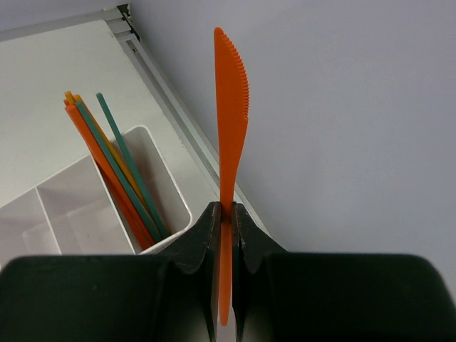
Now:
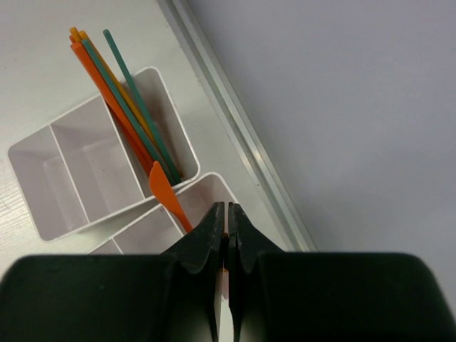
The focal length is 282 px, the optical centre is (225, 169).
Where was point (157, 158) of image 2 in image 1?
[147, 216]
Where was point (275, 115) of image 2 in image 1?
[258, 168]
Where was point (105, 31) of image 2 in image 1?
[98, 94]
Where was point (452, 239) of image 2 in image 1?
[450, 267]
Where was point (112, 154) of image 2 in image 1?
[98, 219]
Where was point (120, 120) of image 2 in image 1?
[110, 179]
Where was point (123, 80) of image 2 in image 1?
[113, 139]
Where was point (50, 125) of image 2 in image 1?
[36, 187]
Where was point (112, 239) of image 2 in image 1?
hidden
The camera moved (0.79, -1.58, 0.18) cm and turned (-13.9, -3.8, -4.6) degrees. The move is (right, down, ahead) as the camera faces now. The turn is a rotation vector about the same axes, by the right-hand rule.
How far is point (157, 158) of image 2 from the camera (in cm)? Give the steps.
Same point in image 1: (147, 216)
Lens distortion: small
Corrected for the turn = (147, 216) rotated by (13.9, 3.8, 4.6) degrees = (167, 141)
Shift in y = 141 - 158 = -17 px
Pixels from centre = 141 - 169 = -28 px
Depth = (focal length * move down - pixels from centre * move ahead) / shift = (282 * (-1.58) - (-28) * 0.18) / (-17) = (-445.56 - (-5.04)) / (-17) = -440.52 / (-17) = 25.9 cm
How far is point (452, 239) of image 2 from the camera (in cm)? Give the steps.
Same point in image 1: (450, 267)
Lens distortion: small
Corrected for the turn = (450, 267) rotated by (13.9, 3.8, 4.6) degrees = (461, 216)
Shift in y = 216 - 239 = -23 px
Pixels from centre = 216 - 169 = 47 px
Depth = (focal length * move down - pixels from centre * move ahead) / shift = (282 * (-1.58) - 47 * 0.18) / (-23) = (-445.56 - 8.46) / (-23) = -454.02 / (-23) = 19.7 cm
